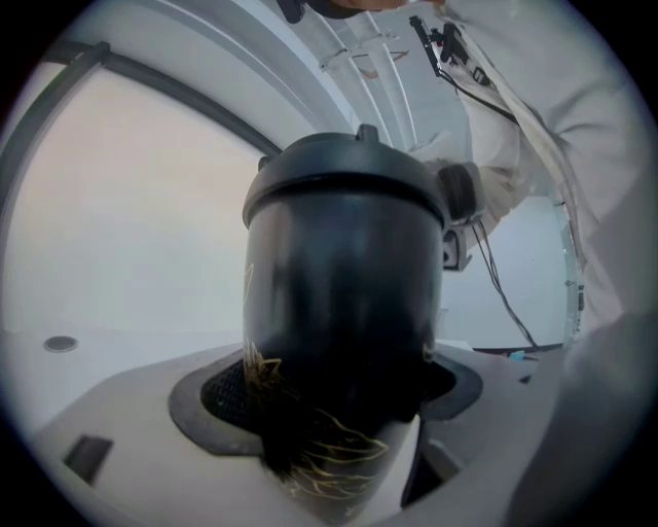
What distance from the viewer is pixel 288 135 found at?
83.9cm

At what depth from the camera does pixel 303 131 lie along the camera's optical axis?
0.807m

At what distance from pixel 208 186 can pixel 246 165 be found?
30.3cm

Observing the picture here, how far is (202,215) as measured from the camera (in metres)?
0.614

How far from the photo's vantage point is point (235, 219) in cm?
77.2

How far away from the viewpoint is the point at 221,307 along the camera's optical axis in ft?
2.239

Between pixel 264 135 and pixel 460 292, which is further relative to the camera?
pixel 460 292

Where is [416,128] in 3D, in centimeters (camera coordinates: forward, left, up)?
(85.6, -64.1, 101.9)

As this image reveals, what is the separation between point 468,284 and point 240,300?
2600mm

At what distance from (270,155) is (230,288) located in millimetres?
946

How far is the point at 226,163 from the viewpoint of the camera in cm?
70.0

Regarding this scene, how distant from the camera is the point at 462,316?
1.732 m

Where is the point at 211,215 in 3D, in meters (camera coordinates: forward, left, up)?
(0.654, 0.610, 0.243)

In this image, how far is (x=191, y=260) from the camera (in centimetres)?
57.5

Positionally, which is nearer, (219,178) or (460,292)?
(219,178)

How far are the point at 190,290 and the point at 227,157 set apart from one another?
0.756 meters

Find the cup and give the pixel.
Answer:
(343, 309)

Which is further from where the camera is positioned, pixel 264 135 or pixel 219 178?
pixel 264 135
